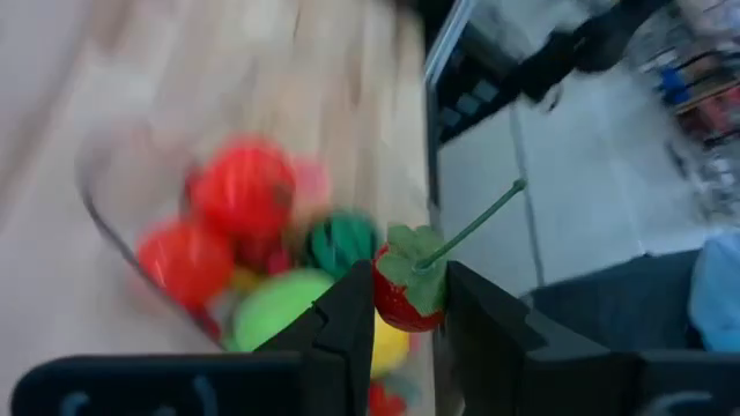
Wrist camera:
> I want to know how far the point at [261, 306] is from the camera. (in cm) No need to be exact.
I'd say 23 cm.
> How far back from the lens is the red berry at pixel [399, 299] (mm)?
The camera is 97 mm from the red berry at pixel [399, 299].
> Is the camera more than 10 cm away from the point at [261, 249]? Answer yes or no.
yes
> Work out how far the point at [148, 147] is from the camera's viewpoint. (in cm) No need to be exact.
I'd say 25 cm.
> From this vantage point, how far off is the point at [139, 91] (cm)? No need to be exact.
That's 26 cm.
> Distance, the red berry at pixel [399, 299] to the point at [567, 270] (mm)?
Looks like 2455 mm.
